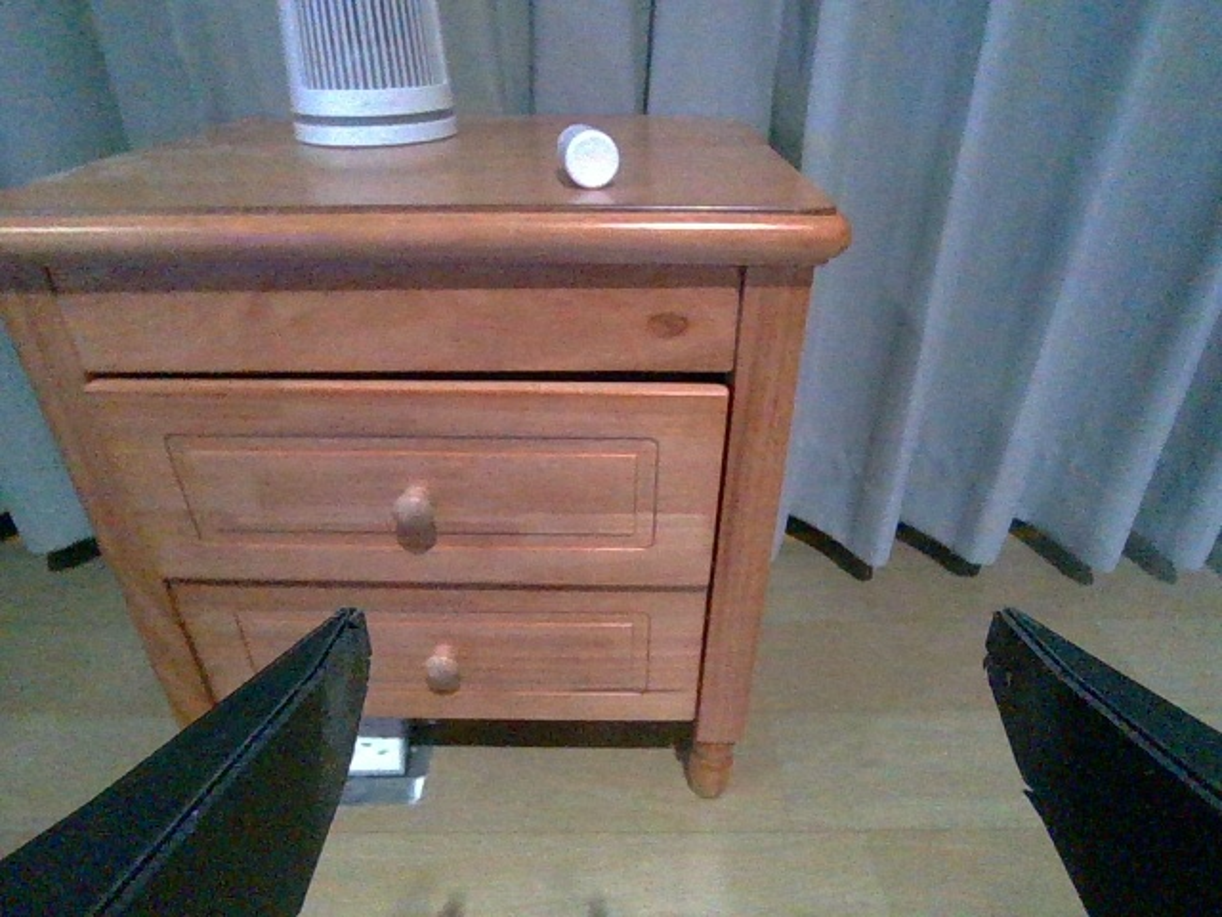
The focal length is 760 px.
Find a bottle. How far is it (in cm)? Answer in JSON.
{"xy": [587, 155], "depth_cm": 41.6}
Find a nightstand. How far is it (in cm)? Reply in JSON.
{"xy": [774, 383], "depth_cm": 44.1}
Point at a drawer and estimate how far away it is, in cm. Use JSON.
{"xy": [575, 480], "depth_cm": 46.6}
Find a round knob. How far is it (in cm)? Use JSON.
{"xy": [415, 512], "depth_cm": 47.2}
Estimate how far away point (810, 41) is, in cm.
63.6
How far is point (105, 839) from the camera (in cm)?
6.2
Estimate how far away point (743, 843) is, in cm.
63.3
